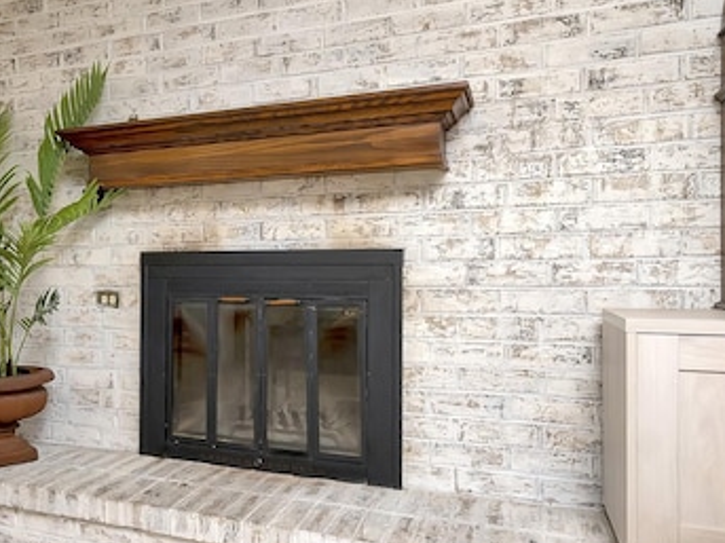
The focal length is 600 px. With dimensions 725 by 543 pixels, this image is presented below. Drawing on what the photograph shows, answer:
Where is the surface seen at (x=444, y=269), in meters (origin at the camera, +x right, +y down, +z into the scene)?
(0.26, -0.01, 2.13)

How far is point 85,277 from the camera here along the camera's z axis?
7.95 ft

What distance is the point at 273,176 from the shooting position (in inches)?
83.9

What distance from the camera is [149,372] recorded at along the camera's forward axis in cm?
232

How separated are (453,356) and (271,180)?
91 centimetres

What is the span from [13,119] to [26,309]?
34.2 inches

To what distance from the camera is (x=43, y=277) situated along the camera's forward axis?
2.47 meters

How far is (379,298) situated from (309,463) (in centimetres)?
65

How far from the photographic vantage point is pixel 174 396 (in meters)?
2.33

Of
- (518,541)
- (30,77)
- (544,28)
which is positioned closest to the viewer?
(518,541)

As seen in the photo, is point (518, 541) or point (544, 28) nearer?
point (518, 541)

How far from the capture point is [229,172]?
6.96 feet

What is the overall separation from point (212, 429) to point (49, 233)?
0.98 m

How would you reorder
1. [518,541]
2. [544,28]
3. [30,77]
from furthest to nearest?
[30,77], [544,28], [518,541]

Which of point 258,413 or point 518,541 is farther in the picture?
point 258,413

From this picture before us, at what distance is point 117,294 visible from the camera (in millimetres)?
2386

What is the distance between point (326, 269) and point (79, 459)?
1.24 m

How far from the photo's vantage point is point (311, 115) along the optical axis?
2.00m

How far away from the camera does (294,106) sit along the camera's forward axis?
1.98 m

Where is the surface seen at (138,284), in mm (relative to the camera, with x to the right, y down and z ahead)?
(-935, 53, 2372)

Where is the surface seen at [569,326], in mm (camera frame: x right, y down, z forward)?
(625, 175, 2049)

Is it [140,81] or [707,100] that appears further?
[140,81]

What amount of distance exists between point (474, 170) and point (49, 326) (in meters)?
1.86
